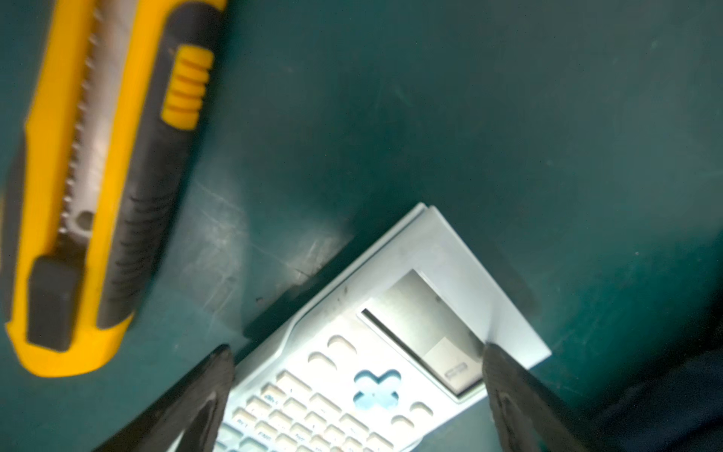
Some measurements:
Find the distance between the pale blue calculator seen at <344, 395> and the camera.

10 cm

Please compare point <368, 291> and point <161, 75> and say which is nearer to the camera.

point <161, 75>

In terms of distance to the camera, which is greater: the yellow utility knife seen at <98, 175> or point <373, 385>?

point <373, 385>

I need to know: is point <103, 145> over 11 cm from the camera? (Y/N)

N

